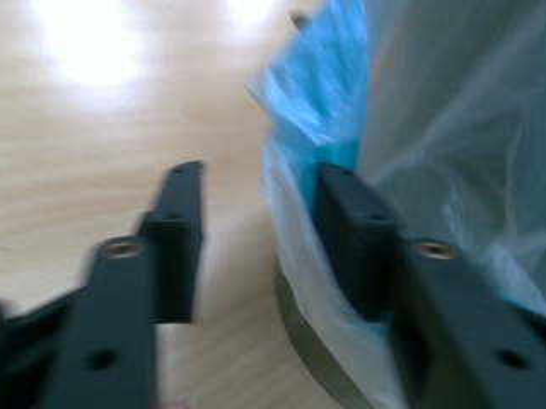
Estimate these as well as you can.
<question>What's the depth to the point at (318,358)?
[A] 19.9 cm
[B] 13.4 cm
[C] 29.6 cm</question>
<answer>[A] 19.9 cm</answer>
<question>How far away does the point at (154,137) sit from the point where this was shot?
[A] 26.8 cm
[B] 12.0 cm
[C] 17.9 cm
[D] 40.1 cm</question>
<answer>[A] 26.8 cm</answer>
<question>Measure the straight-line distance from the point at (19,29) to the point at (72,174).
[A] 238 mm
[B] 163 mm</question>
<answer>[B] 163 mm</answer>
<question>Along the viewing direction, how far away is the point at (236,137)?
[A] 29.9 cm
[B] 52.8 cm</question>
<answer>[A] 29.9 cm</answer>
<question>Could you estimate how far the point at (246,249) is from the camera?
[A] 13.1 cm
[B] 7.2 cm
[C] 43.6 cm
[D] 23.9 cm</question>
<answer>[D] 23.9 cm</answer>
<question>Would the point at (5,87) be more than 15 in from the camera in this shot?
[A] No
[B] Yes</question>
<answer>[A] No</answer>
